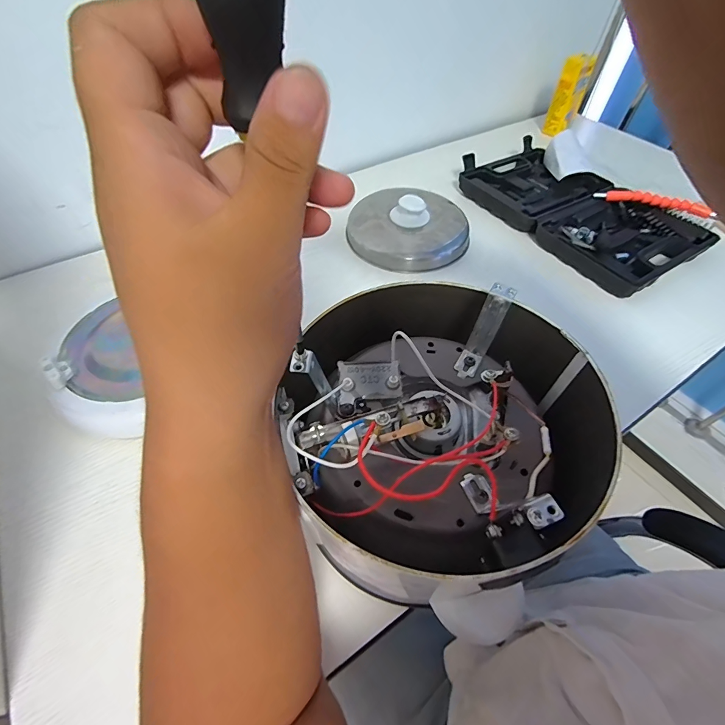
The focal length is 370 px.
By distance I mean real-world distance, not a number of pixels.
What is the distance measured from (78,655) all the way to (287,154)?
1.274 feet

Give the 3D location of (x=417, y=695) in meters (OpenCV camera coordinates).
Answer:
(0.057, 0.343, 0.383)

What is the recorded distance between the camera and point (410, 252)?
20.43 inches

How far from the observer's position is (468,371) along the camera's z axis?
0.287m

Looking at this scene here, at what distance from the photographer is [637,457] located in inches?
48.79

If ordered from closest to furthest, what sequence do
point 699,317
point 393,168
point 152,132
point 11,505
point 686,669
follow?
point 152,132, point 686,669, point 11,505, point 699,317, point 393,168

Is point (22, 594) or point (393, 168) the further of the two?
point (393, 168)

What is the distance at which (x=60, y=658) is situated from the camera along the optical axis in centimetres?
27.8

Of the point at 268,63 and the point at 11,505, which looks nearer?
the point at 268,63

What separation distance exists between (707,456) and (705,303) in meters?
0.936

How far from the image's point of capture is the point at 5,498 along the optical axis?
32.7 centimetres

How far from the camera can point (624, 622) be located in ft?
0.713

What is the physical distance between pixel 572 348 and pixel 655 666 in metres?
0.182

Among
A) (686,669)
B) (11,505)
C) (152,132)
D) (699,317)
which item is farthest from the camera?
(699,317)

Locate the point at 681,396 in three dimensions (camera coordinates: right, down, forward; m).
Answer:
(0.995, 0.106, 1.162)

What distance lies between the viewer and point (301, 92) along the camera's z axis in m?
0.098

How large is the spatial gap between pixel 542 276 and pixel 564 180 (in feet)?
0.792

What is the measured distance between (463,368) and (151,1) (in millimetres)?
254

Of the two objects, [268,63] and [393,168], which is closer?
[268,63]

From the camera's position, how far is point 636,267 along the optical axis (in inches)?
20.22

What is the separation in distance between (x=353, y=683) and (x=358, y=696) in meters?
0.012

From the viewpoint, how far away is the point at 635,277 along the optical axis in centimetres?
49.9

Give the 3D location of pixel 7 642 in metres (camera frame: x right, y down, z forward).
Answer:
(-0.260, 0.205, 0.273)
